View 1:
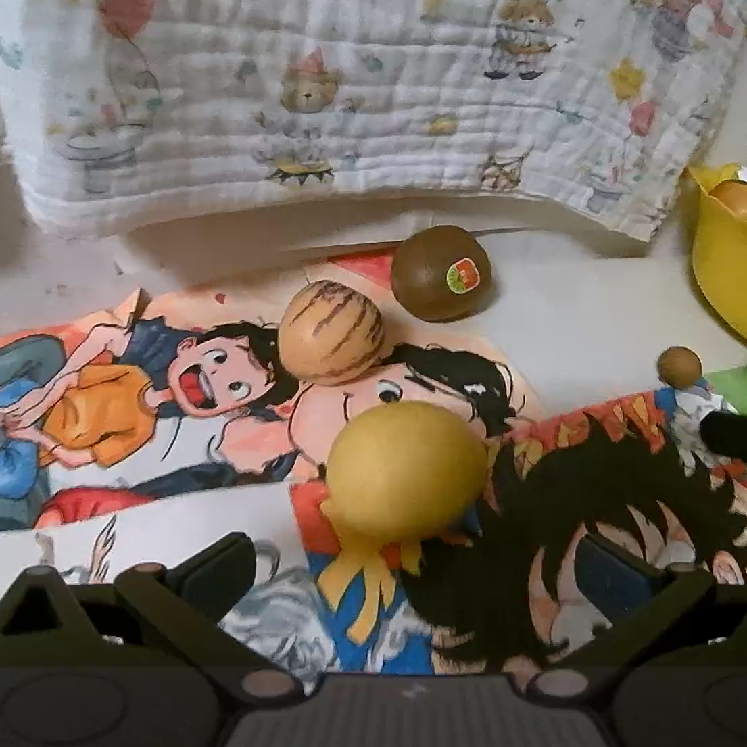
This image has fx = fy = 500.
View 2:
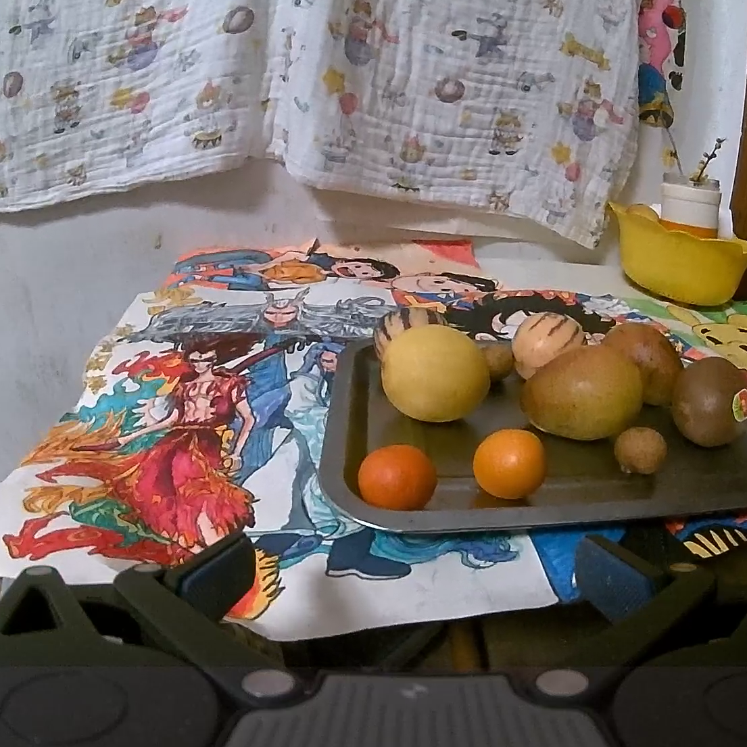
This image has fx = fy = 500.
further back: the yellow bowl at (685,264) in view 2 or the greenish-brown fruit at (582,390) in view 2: the yellow bowl
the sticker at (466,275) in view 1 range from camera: 28.1 cm
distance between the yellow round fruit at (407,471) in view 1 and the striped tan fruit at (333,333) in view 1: 9.0 cm
